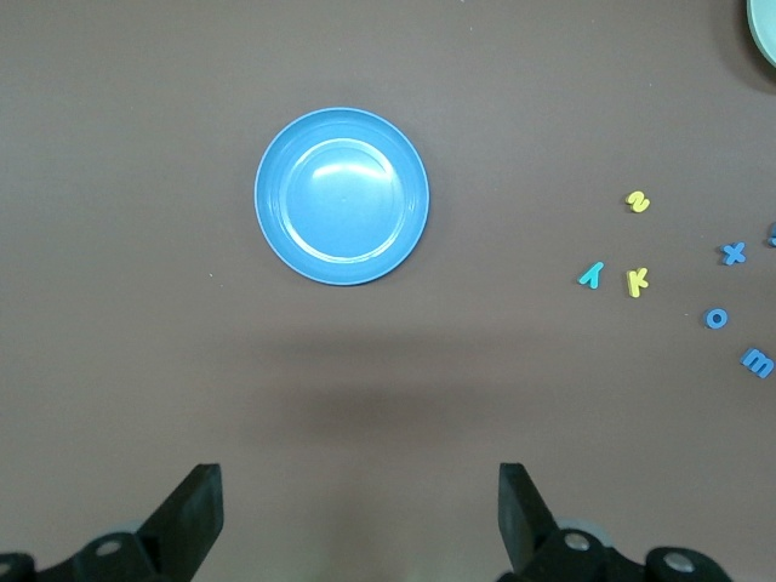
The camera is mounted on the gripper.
Input: Determine the vertical component, in the gripper camera image, of the blue plate @ 341,176's offset from the gripper's pointing line. Reply in plain English.
Output: Just 16.7cm up.
Input: left or right of the jaws: the blue plate @ 341,176
Reply in plain English.
Output: Confirmed: left.
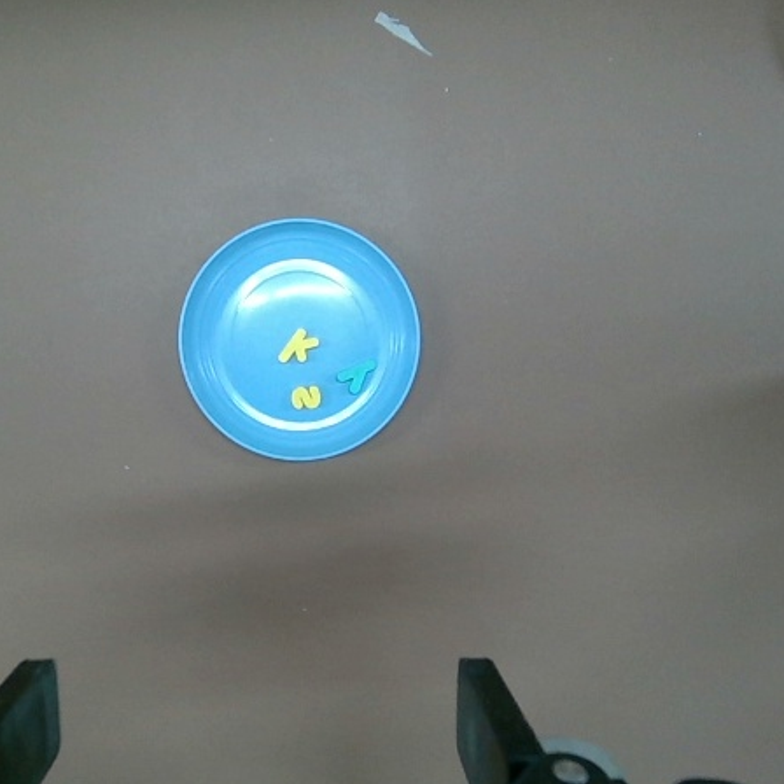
Input: Determine the vertical component, in the gripper camera image, of the blue plate @ 300,317's offset from the gripper's pointing line. Reply in plain English.
Output: Just 11.0cm up.
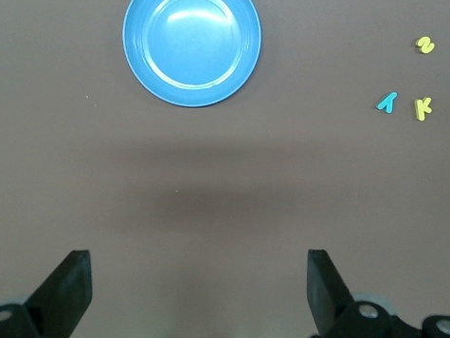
Input: Determine the vertical component, in the gripper camera image, of the blue plate @ 192,27's offset from the gripper's pointing line. Reply in plain English.
Output: Just 16.3cm up.
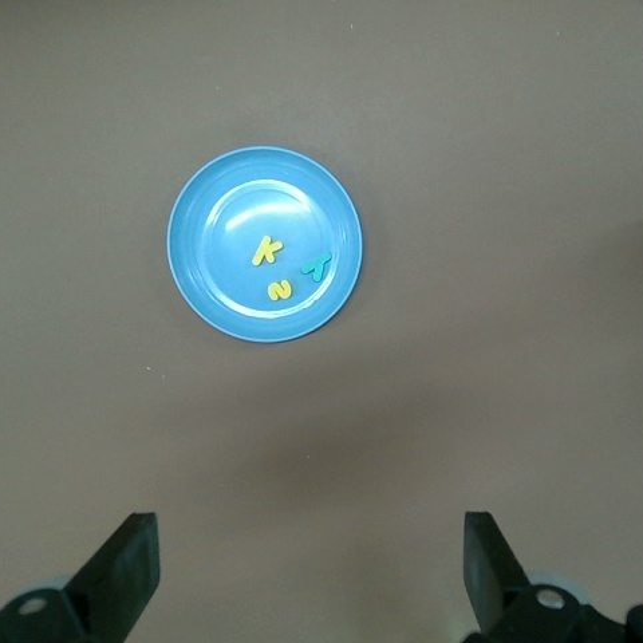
Input: Determine the vertical component, in the gripper camera image, of the blue plate @ 265,235's offset from the gripper's pointing line. Reply in plain English.
Output: Just 12.5cm up.
